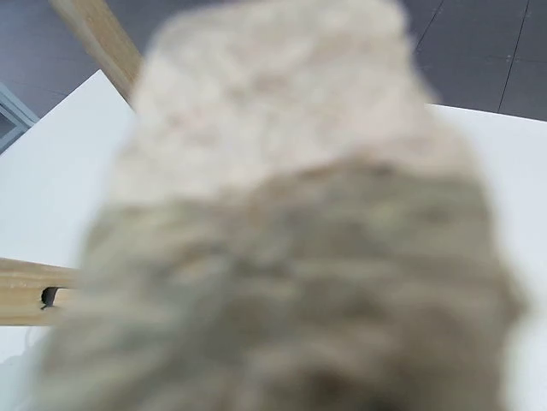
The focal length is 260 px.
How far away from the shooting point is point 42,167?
49.4 centimetres

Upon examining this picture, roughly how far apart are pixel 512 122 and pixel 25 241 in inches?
26.96

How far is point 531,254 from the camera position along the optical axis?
9.08 inches

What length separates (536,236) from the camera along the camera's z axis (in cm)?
23.7

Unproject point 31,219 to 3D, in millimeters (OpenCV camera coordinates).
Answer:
(-394, -1, 421)

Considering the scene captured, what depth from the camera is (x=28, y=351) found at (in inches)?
11.76

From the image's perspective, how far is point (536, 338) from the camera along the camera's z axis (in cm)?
20.1

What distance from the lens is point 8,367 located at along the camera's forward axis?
29.4cm

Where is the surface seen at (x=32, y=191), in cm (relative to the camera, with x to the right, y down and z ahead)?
(-43.1, -5.2, 46.1)

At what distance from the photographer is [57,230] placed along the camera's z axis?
39.2cm

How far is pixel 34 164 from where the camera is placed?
0.506 m

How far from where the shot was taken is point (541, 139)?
0.283m

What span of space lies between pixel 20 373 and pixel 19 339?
0.043 metres

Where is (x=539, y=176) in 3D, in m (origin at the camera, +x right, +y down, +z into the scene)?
(0.275, -0.045, 0.263)
